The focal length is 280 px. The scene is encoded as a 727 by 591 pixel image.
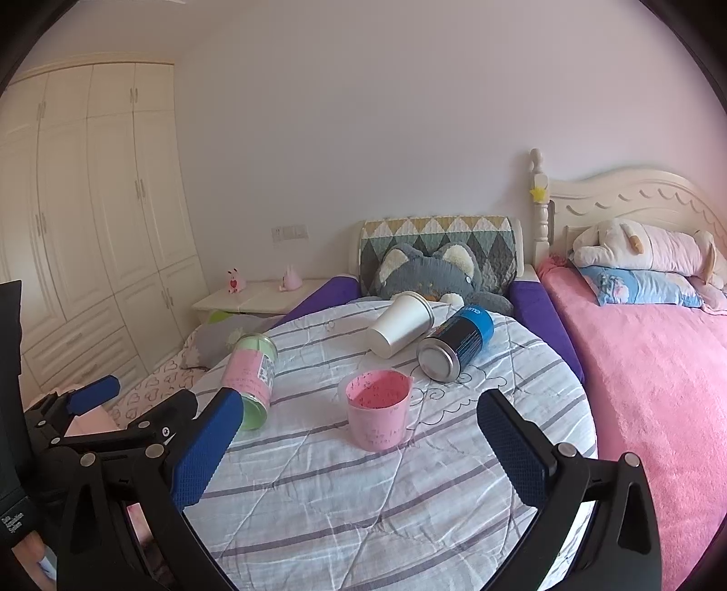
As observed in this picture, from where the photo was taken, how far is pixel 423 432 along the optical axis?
10.64 inches

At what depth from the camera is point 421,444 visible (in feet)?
0.84

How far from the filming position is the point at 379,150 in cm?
118.0

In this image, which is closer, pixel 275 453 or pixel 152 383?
pixel 275 453

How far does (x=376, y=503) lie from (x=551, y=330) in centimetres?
66.7

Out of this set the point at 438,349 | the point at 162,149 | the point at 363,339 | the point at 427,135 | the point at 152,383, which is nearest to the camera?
the point at 438,349

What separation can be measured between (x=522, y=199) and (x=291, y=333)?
1.13m

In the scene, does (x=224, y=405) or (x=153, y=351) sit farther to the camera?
(x=153, y=351)

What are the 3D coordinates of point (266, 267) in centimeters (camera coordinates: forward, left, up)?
(173.6, 59.7, 29.0)

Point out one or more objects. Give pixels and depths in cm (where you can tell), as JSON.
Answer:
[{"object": "blue spray can", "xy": [457, 346], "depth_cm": 31.8}, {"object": "white paper cup", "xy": [400, 330], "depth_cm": 39.8}, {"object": "pink measuring cup", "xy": [378, 409]}, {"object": "grey plush pillow", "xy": [427, 273], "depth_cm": 99.8}]

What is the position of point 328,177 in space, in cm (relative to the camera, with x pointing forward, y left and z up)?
(132.9, 15.2, 69.7)

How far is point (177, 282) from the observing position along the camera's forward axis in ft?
5.92

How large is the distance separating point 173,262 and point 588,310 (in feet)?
7.90

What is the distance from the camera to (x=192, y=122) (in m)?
1.44

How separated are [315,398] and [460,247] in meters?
0.87

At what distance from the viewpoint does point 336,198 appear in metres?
1.37

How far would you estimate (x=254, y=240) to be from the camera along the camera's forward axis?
169.1cm

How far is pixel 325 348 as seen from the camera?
18.08 inches
